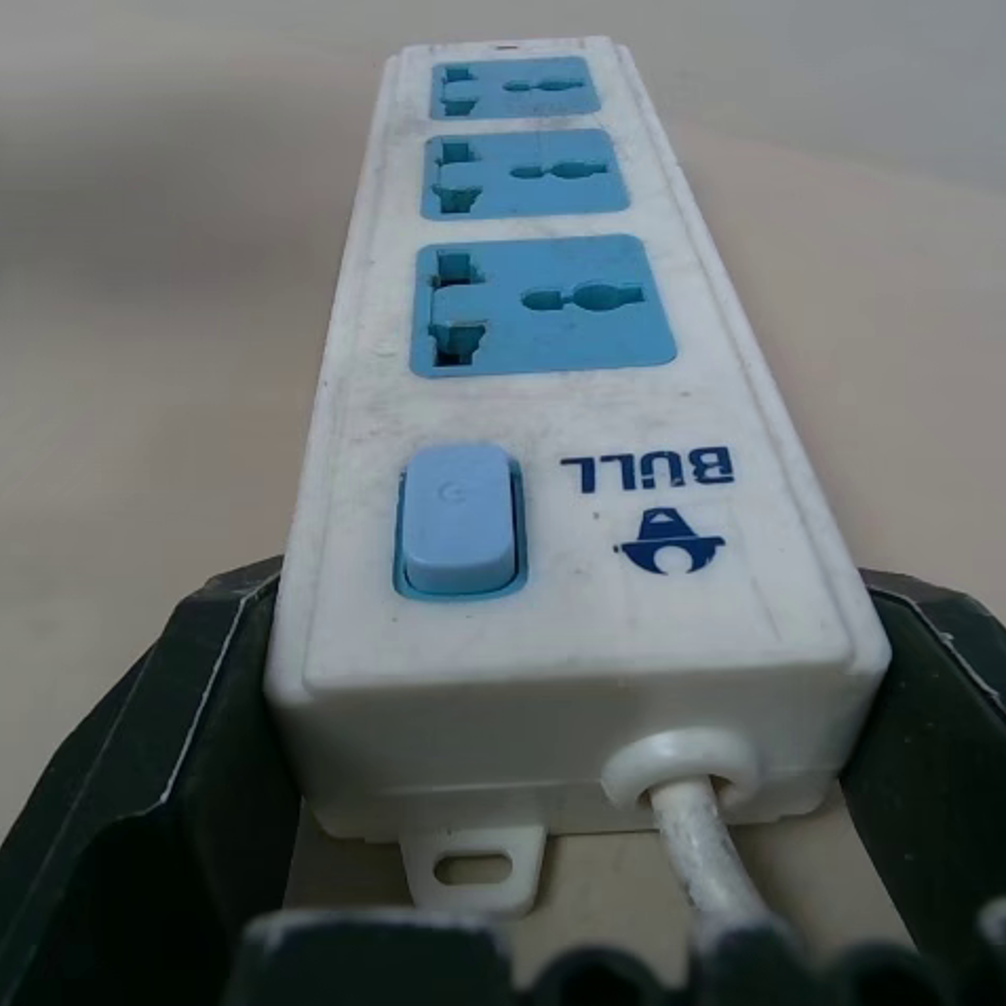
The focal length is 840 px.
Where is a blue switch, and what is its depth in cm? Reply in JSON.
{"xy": [454, 549], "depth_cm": 7.5}
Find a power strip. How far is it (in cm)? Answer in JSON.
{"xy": [572, 591], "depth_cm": 7.7}
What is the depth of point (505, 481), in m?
0.08
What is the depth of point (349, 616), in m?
0.07
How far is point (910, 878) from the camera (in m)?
0.07
